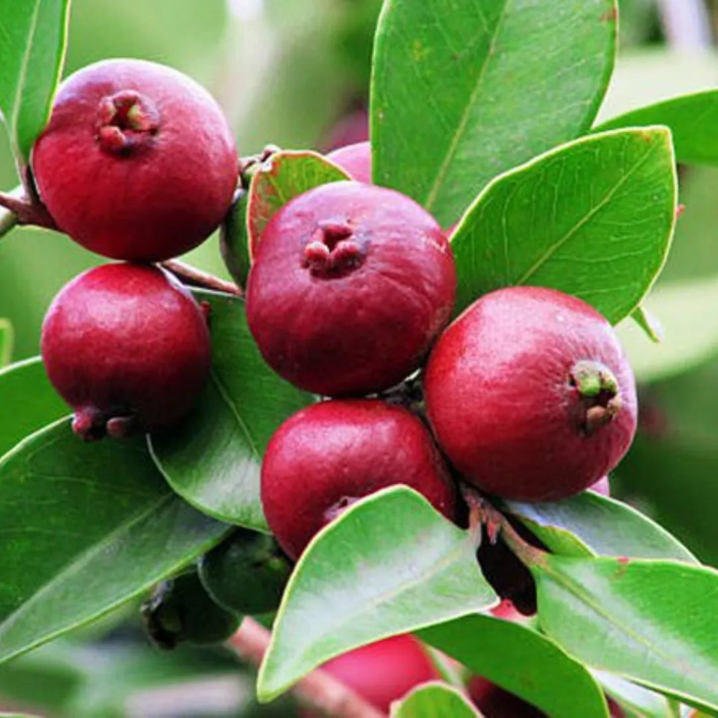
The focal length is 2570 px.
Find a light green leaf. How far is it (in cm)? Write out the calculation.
Location: (371, 585)
Edges: (259, 671), (459, 529)
Size in pixels = sqrt((459 - 259)^2 + (671 - 529)^2) = 245 px
Actual size ≈ 2.8 cm
Depth = focal length * actual size / size in pixels = 2570 * 2.8 / 245 = 29.4 cm
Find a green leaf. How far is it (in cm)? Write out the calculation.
Location: (227, 423)
Edges: (214, 516), (242, 301)
Size in pixels = sqrt((242 - 214)^2 + (516 - 301)^2) = 217 px
Actual size ≈ 2.9 cm
Depth = focal length * actual size / size in pixels = 2570 * 2.9 / 217 = 34.3 cm
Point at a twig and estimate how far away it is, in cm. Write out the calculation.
Location: (200, 277)
Edges: (160, 262), (242, 294)
Size in pixels = sqrt((242 - 160)^2 + (294 - 262)^2) = 88 px
Actual size ≈ 1.2 cm
Depth = focal length * actual size / size in pixels = 2570 * 1.2 / 88 = 35.0 cm
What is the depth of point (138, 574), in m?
0.34
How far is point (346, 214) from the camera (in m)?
0.32
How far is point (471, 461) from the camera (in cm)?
31.3
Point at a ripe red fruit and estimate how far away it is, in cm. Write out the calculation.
Location: (349, 288)
Edges: (292, 381), (406, 197)
Size in pixels = sqrt((406 - 292)^2 + (381 - 197)^2) = 216 px
Actual size ≈ 2.7 cm
Depth = focal length * actual size / size in pixels = 2570 * 2.7 / 216 = 32.1 cm
